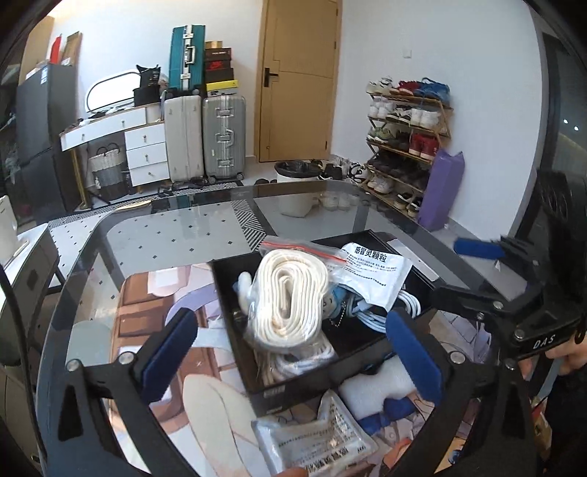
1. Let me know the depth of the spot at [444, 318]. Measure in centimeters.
22.7 centimeters.
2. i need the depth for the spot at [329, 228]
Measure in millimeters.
405 millimeters.
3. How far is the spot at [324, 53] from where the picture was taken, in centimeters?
181.5 centimeters.
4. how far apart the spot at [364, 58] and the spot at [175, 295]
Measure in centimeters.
250.9 centimeters.
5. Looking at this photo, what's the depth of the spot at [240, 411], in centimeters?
14.1 centimeters.
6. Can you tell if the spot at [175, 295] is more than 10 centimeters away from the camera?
Yes.
